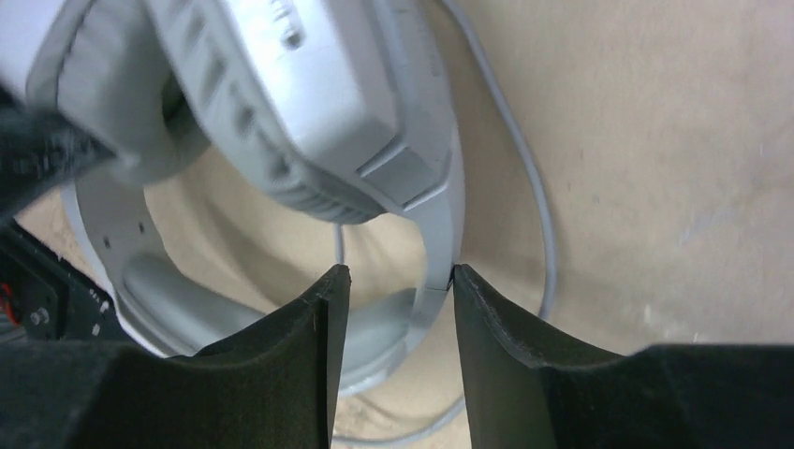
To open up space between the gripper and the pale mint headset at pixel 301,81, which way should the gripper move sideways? right
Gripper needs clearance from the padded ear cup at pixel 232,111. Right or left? right
